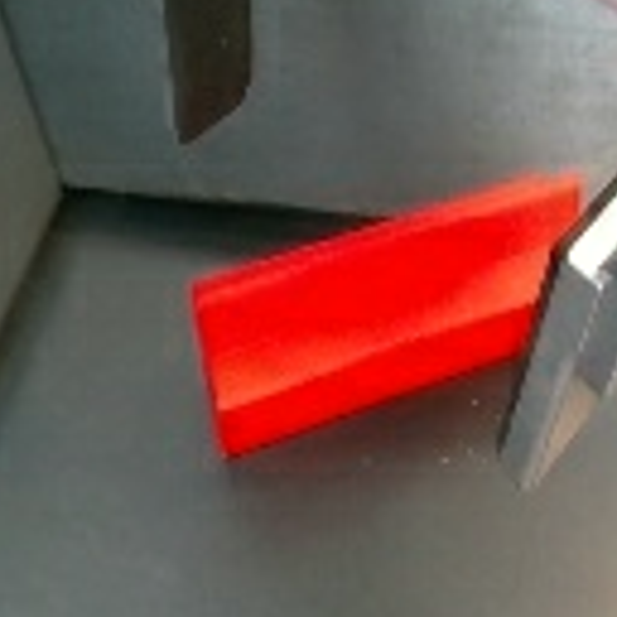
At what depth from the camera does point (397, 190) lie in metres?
0.225

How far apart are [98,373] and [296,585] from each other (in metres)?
0.076

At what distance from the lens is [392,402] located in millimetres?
201

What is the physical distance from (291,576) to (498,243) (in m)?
0.081

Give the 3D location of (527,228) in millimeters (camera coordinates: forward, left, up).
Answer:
(193, -55, 15)

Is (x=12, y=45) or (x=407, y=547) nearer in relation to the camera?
(x=407, y=547)

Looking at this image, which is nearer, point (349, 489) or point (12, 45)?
point (349, 489)

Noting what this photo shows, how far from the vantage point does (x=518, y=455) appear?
13.0 cm

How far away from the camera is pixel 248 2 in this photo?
17.1 cm

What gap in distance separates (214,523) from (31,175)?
0.106 metres

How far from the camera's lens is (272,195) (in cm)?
23.0

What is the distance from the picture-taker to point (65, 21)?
241 mm

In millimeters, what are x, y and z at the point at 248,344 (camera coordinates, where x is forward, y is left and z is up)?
(186, 15, -7)

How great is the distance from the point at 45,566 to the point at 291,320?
74 mm

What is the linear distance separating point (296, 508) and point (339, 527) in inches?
0.45

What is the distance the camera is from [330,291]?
18.6 centimetres

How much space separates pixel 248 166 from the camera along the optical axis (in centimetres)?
23.1

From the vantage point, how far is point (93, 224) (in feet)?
0.804

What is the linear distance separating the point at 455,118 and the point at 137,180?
97mm

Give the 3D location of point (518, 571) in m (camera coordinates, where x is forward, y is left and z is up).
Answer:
(0.172, -0.049, -0.046)

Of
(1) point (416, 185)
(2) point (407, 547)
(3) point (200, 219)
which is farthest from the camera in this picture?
(3) point (200, 219)

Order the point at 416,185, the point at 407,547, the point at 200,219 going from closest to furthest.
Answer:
1. the point at 407,547
2. the point at 416,185
3. the point at 200,219
